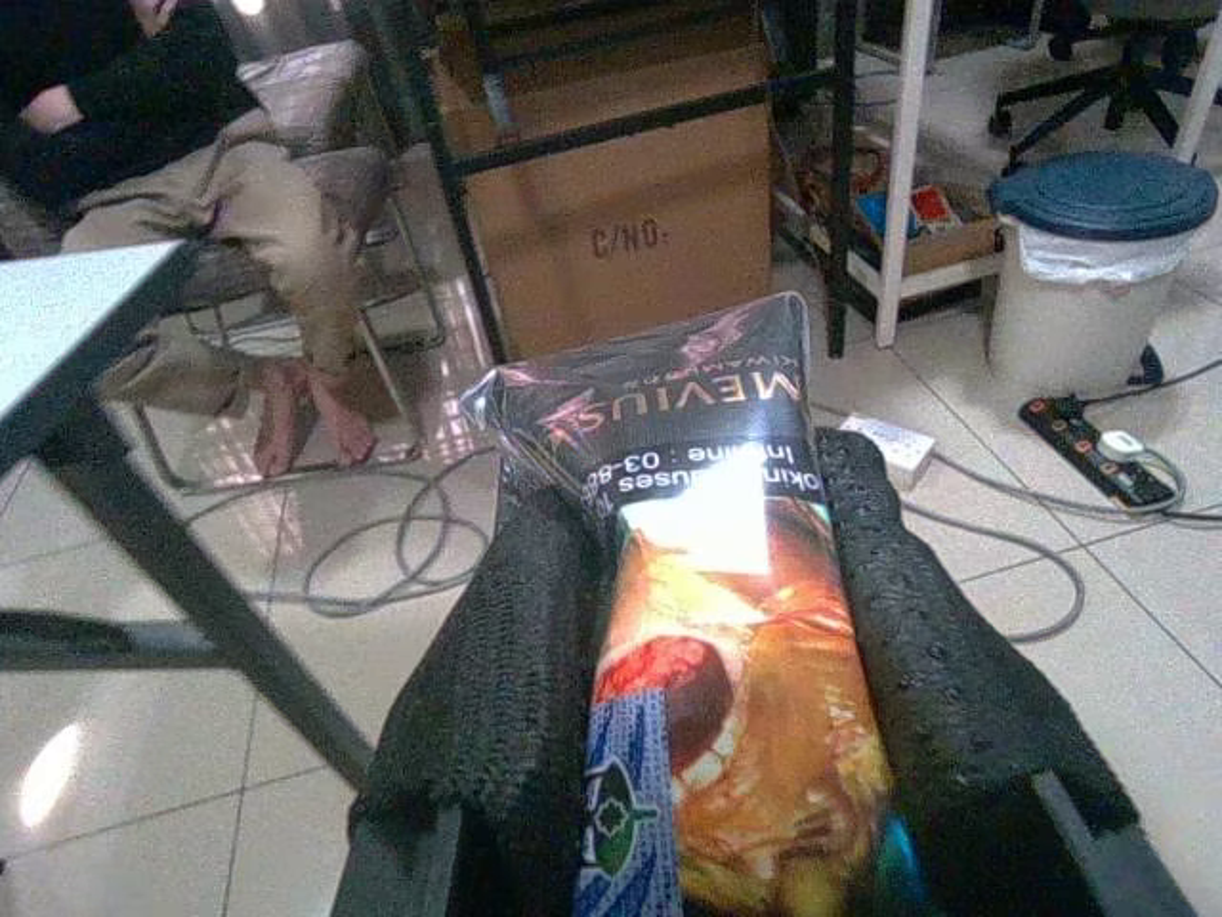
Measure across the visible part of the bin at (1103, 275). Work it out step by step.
Real size ≈ 34.3 cm
Endpoints: (1103, 153), (1103, 392)
Size in pixels = 392 − 153 = 239 px
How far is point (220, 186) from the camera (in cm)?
106.8
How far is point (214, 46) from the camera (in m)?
1.033
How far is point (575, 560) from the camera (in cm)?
7.7
